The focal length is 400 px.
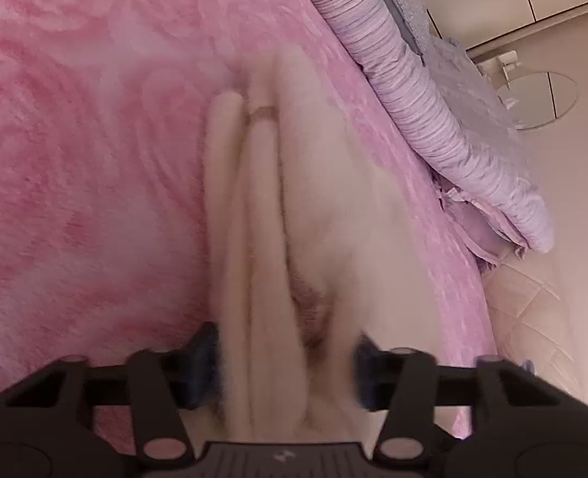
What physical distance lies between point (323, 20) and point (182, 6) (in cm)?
37.6

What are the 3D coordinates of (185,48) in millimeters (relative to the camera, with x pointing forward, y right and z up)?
(222, -64, 114)

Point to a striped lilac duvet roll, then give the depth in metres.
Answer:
(379, 47), 0.615 metres

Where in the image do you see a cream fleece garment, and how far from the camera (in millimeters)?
(319, 193), 173 millimeters

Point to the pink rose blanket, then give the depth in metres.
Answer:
[21,150], 0.111 metres

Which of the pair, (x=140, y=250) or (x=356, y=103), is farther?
(x=356, y=103)

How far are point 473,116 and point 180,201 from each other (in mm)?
929

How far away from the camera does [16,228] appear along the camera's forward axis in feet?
0.34

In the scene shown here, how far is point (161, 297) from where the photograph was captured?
0.15 metres

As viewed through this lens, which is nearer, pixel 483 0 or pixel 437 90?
pixel 437 90

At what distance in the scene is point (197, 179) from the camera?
0.637 feet

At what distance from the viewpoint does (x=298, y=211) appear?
0.17m

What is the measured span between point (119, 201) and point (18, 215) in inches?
1.75

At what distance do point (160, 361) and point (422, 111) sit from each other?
72.9 cm

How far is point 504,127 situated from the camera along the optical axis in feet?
3.37

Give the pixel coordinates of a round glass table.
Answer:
(541, 99)

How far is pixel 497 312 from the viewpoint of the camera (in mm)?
1102

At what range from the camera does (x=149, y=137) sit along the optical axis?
172mm

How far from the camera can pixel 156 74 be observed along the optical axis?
0.19 m

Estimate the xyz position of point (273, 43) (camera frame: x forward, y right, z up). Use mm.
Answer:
(357, -18, 183)

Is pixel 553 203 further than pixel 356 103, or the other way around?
pixel 553 203
